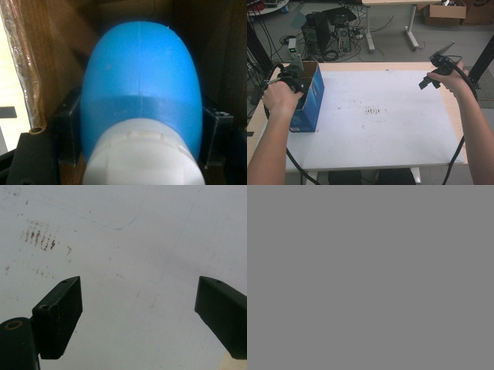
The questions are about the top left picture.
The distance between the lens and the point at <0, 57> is 10 inches.
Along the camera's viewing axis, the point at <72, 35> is 5 inches out.
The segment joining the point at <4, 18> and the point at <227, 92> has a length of 4 inches.
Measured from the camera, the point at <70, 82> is 4 inches away.
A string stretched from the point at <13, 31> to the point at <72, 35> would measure 2 inches.
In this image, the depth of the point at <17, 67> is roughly 3 inches.
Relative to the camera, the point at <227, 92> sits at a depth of 3 inches.
